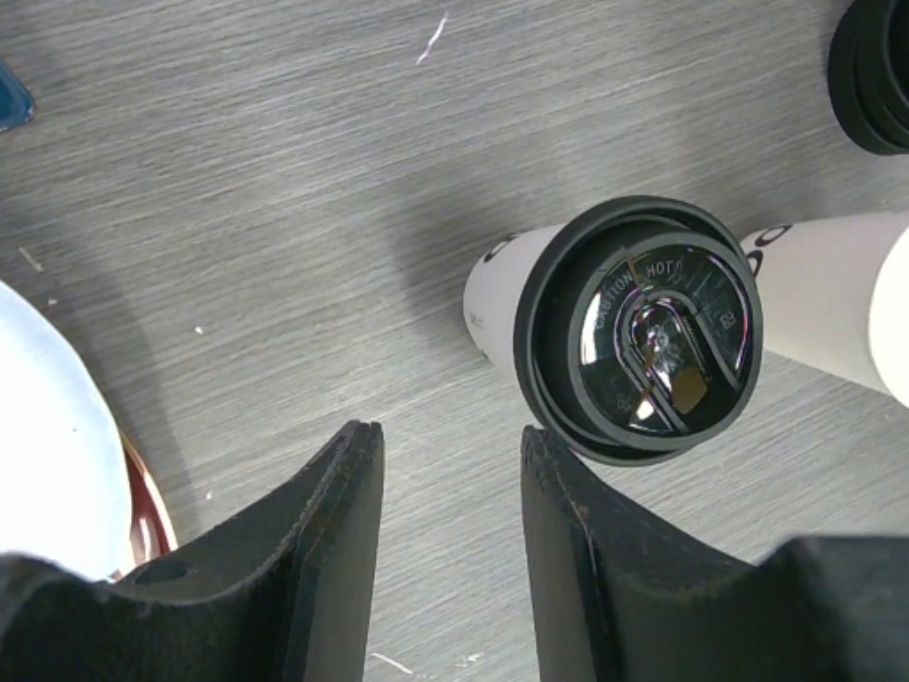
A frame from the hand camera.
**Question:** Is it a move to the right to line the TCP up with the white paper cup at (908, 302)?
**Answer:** Yes.

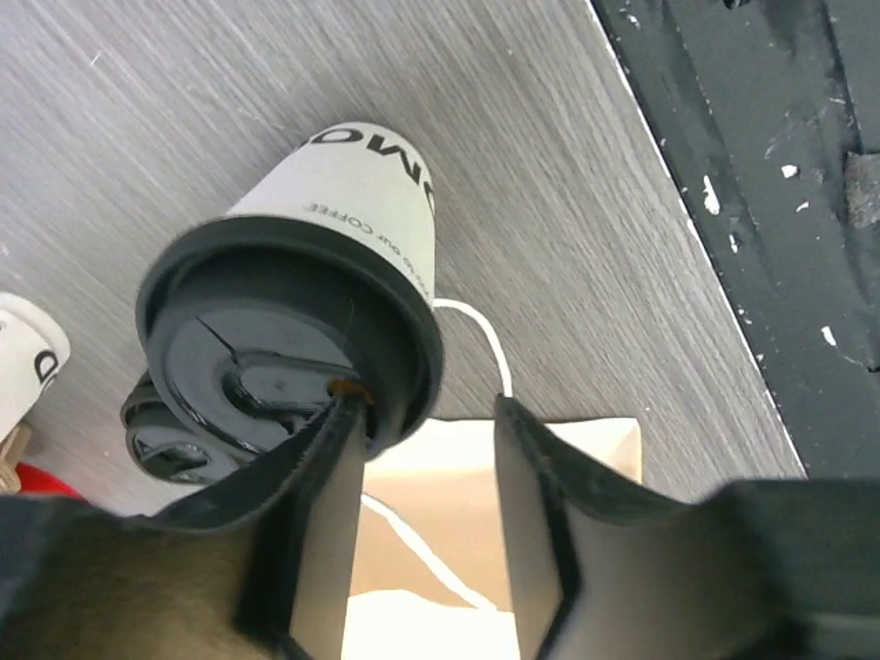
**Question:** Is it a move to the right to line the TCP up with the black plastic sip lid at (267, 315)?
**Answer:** No.

